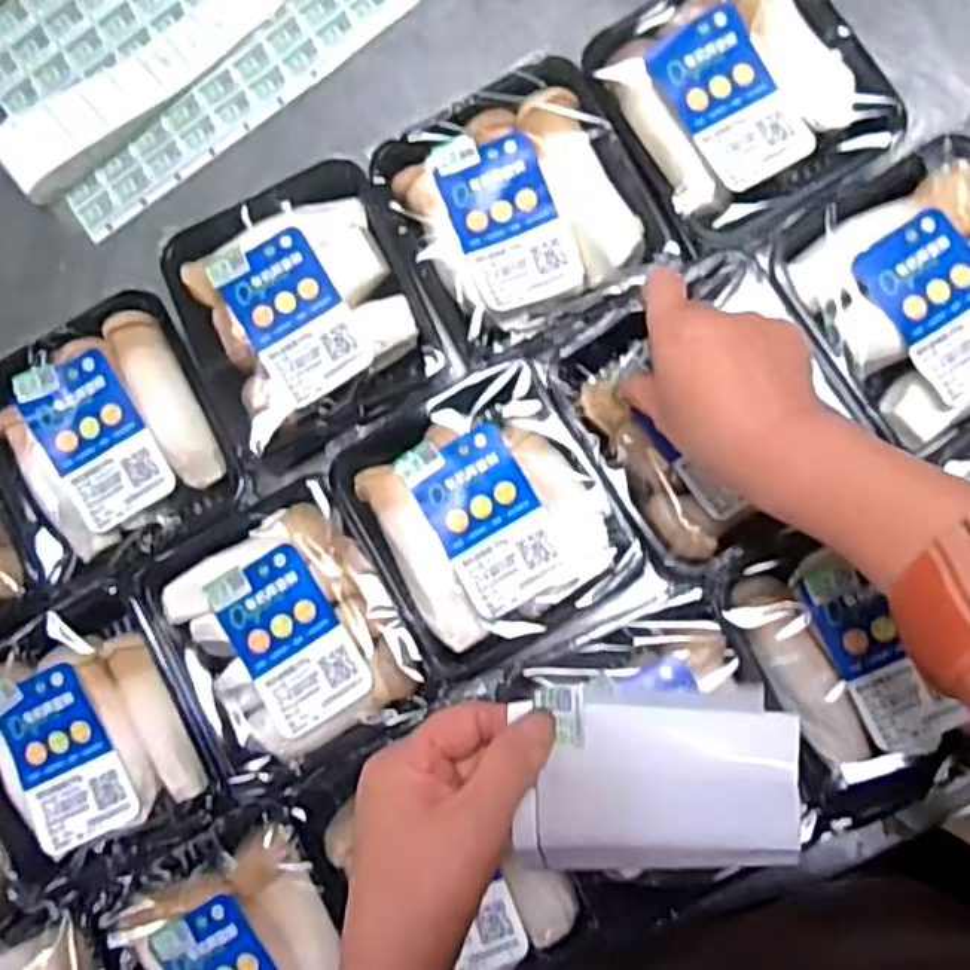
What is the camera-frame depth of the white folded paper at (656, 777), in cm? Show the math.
Opposite edges: (514, 819), (801, 817)
Actual size across the view ≈ 11.5 cm
Size in pixels = √((801 − 514)² + (819 − 817)²) = 287 px
Focal length ≈ 910 px
Distance = focal length × actual size ÷ size in pixels = 910 × 11.5 ÷ 287 = 36.5 cm
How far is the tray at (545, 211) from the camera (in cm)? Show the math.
Opposite edges: (449, 105), (575, 323)
Actual size across the view ≈ 15.3 cm
Size in pixels = √((575 − 449)² + (323 − 105)²) = 252 px
Distance = focal length × actual size ÷ size in pixels = 910 × 15.3 ÷ 252 = 55.2 cm
